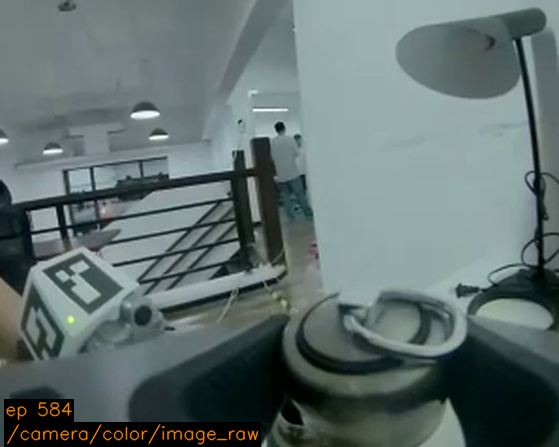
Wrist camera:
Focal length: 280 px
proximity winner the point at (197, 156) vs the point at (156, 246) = the point at (156, 246)
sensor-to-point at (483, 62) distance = 253 mm
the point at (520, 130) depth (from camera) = 377 mm
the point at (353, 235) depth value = 1082 mm
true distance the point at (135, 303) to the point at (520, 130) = 620 mm
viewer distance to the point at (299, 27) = 1210 mm
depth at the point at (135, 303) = 232 mm
